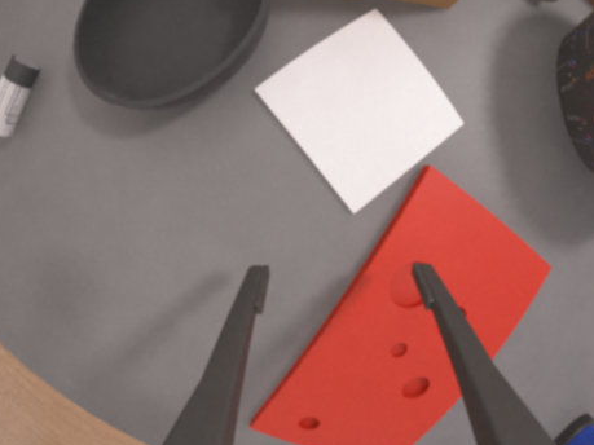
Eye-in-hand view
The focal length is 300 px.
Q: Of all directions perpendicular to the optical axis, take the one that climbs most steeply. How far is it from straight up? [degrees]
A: 79 degrees
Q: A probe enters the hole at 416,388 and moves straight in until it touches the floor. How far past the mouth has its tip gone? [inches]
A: 0.2 inches
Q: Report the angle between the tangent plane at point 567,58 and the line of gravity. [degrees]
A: 14 degrees
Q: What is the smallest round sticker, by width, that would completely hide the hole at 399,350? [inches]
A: 0.4 inches
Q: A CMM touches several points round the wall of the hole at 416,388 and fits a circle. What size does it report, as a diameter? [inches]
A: 0.8 inches
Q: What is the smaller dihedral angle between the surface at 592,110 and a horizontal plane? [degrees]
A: 76 degrees
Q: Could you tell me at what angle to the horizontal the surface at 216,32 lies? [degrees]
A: 0 degrees
